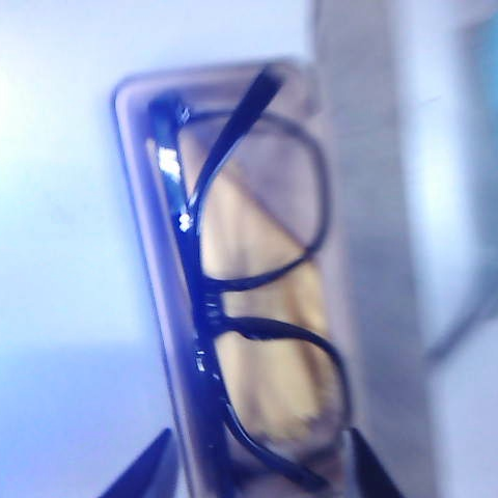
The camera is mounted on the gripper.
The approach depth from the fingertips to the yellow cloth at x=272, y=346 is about 7 cm.
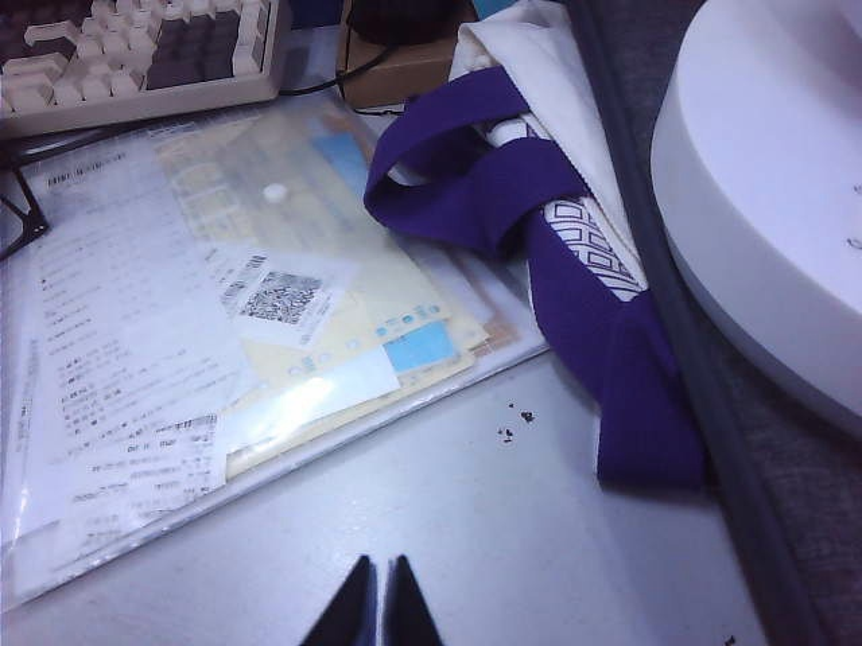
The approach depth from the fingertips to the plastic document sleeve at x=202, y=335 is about 16 cm.
